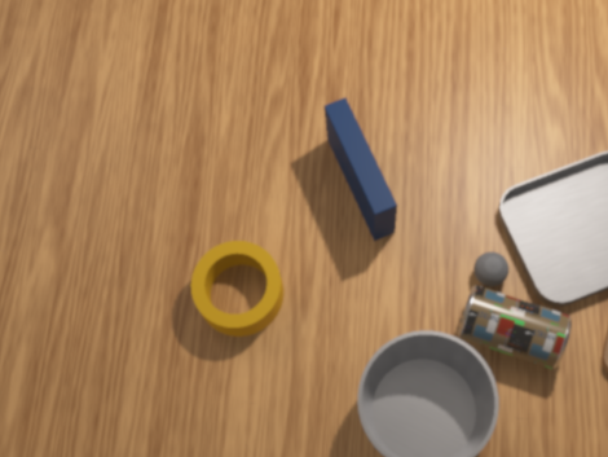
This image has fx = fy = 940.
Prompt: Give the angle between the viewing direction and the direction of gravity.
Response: 19 degrees

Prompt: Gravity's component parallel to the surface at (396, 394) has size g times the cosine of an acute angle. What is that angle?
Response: 90 degrees

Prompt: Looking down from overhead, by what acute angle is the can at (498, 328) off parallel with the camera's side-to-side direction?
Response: 20 degrees

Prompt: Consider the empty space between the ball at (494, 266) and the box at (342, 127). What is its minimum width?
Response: 4.2 inches

